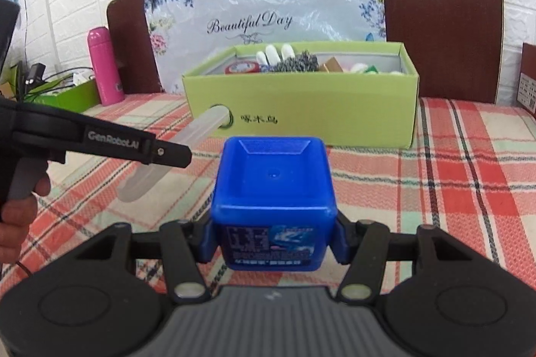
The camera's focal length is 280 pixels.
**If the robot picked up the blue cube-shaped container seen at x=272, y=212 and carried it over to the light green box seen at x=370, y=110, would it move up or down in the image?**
up

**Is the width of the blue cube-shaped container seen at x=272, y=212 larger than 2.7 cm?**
yes

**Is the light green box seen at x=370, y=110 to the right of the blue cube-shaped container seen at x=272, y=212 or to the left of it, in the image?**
right

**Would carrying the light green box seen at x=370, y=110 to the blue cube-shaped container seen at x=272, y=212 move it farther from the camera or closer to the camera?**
closer

